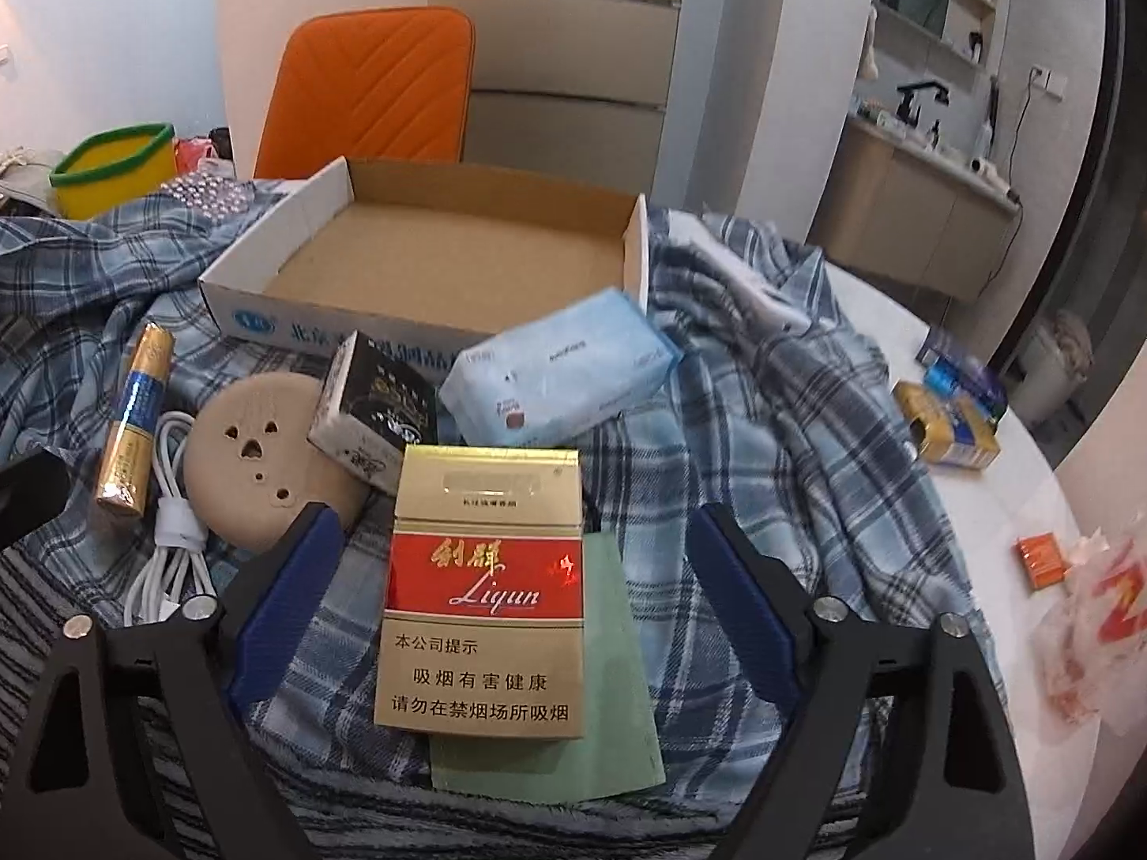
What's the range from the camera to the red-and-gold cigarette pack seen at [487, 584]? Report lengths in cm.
12.4cm.
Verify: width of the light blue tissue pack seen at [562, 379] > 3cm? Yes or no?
Yes.
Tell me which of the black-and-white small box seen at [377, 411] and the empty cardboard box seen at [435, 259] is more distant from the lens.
The empty cardboard box.
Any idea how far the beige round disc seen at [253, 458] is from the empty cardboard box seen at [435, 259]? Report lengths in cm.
18.9cm.
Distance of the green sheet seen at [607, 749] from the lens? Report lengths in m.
0.111m.
